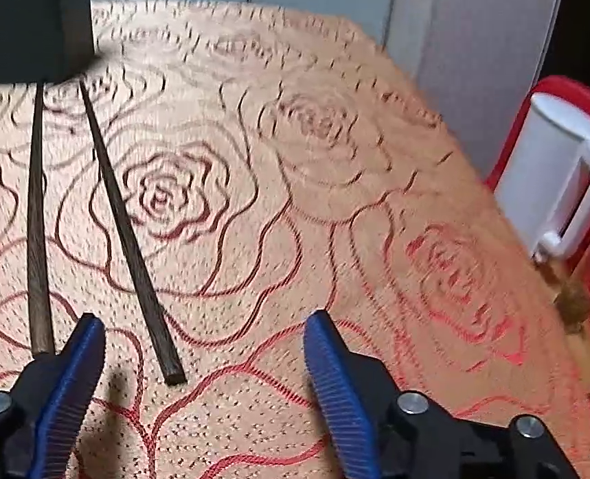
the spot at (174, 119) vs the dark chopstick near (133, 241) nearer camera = dark chopstick near (133, 241)
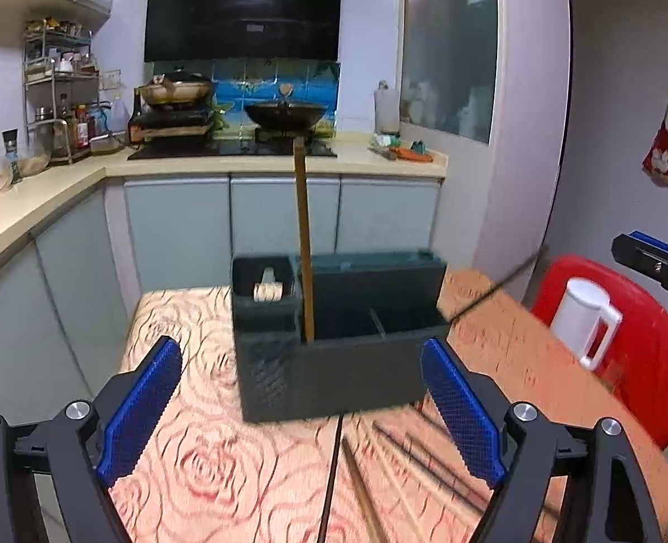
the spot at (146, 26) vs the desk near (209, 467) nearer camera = desk near (209, 467)
